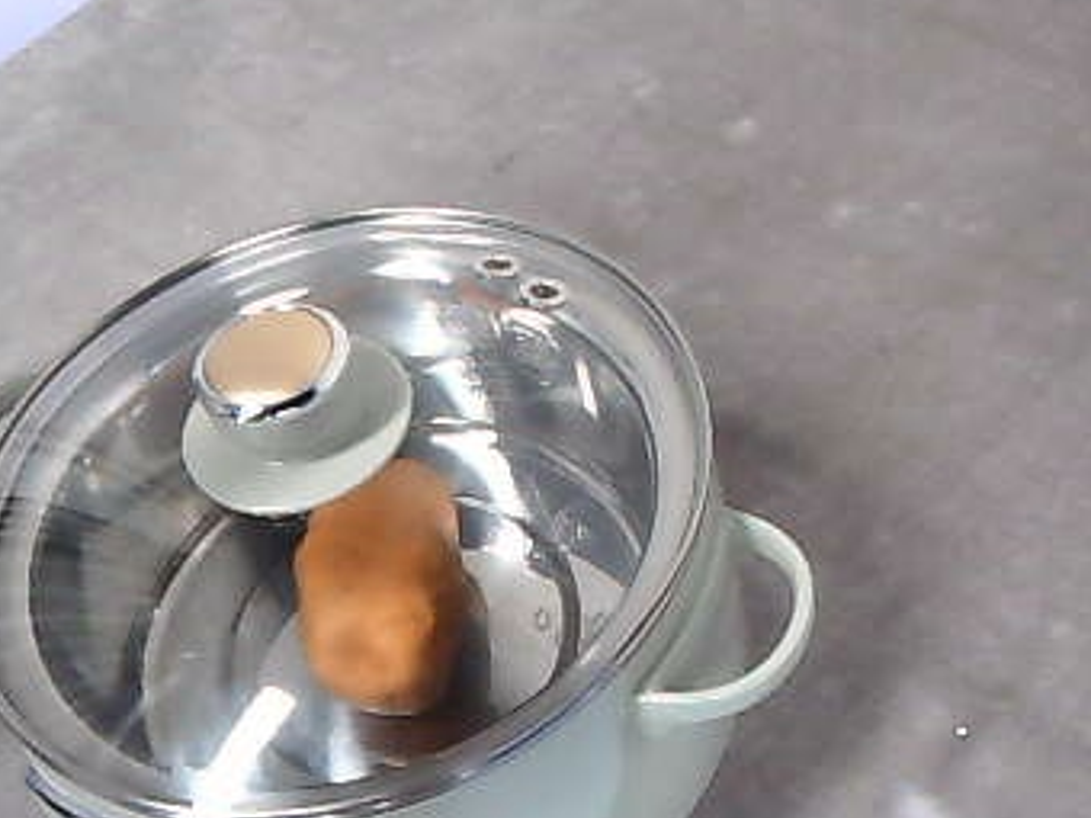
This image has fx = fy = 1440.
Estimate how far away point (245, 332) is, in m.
0.419
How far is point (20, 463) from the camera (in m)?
0.487
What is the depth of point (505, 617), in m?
0.554
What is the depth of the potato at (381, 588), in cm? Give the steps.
Physical span ≈ 5.6 cm
Endpoints: (296, 588), (466, 588)
Span in the image = 466 - 296 = 170 px
Distance = focal length × physical span / span in the image = 1440 × 5.6 / 170 = 47.4 cm
